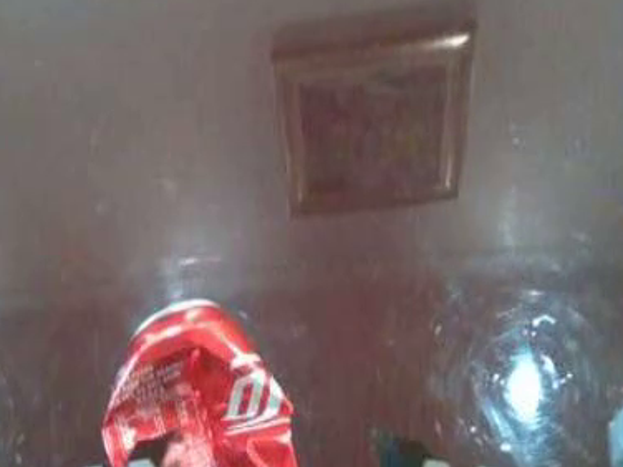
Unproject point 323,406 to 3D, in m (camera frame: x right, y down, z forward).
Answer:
(0.005, 0.058, 0.238)

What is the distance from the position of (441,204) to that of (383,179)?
0.034 m

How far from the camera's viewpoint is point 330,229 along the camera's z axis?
0.299 meters

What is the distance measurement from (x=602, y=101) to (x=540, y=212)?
81 millimetres

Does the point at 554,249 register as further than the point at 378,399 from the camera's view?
Yes

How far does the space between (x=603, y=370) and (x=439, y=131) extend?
138 millimetres

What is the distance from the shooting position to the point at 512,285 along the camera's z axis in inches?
10.61

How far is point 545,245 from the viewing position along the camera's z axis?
28.1cm

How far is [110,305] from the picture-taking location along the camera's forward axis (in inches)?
11.18

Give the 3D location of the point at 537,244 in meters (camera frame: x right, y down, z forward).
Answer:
(0.112, 0.004, 0.282)

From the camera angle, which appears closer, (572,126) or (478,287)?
(478,287)

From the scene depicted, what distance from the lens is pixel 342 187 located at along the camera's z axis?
12.45 inches

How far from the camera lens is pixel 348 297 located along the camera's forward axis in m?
0.273

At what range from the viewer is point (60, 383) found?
0.258 meters

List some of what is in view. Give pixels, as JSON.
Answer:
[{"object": "square inlay", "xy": [373, 110]}, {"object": "crushed red can", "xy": [201, 408]}]

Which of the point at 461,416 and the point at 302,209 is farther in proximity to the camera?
the point at 302,209

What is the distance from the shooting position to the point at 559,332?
25.1cm

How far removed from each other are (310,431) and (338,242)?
0.088 metres
